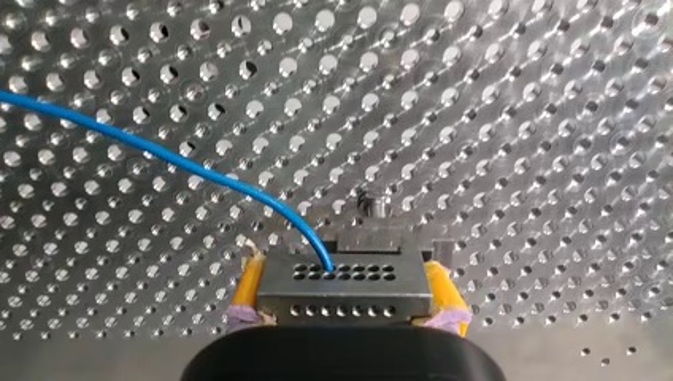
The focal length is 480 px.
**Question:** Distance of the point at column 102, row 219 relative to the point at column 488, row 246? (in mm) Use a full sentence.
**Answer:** The distance from the point at column 488, row 246 to the point at column 102, row 219 is 231 millimeters.

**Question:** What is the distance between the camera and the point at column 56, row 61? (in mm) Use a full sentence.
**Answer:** The photo places the point at column 56, row 61 at a depth of 240 millimeters.

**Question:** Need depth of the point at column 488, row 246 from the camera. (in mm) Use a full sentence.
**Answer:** The photo places the point at column 488, row 246 at a depth of 284 millimeters.

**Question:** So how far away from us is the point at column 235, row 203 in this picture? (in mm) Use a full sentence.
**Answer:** The scene depth at the point at column 235, row 203 is 276 millimeters.

